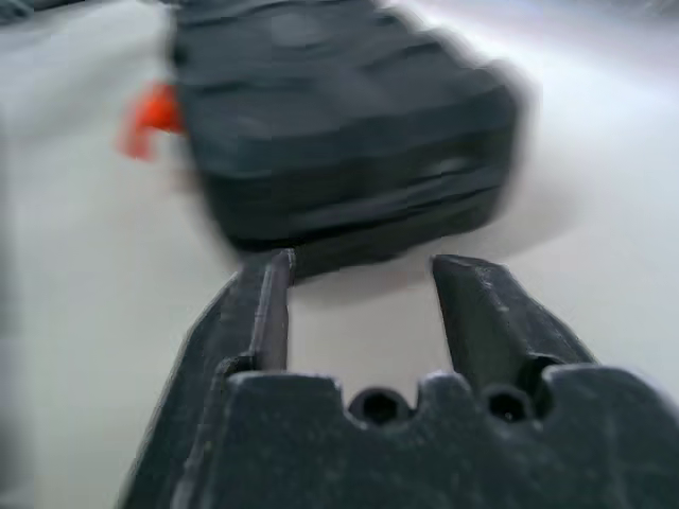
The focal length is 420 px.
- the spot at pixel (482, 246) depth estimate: 192 millimetres
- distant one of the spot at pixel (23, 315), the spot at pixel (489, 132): the spot at pixel (23, 315)
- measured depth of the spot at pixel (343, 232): 170 millimetres
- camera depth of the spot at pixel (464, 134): 167 millimetres
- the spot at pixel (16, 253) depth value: 238 millimetres
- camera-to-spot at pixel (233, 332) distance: 67 millimetres
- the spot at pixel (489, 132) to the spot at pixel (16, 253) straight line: 257 millimetres
